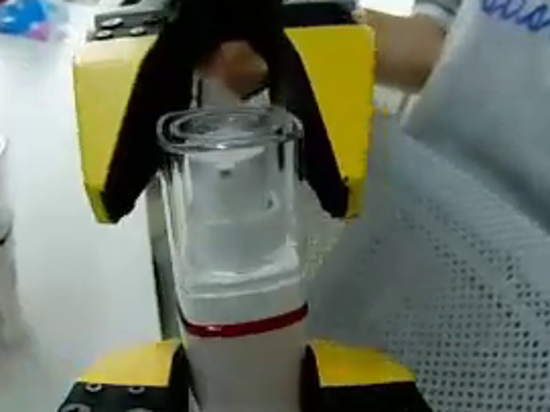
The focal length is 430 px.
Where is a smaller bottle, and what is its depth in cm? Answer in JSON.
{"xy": [232, 157], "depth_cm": 8.2}
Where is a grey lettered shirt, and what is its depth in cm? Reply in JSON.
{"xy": [546, 72], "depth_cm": 14.8}
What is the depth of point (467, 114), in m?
0.19
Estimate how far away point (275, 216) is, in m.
0.09
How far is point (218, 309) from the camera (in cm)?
8.9
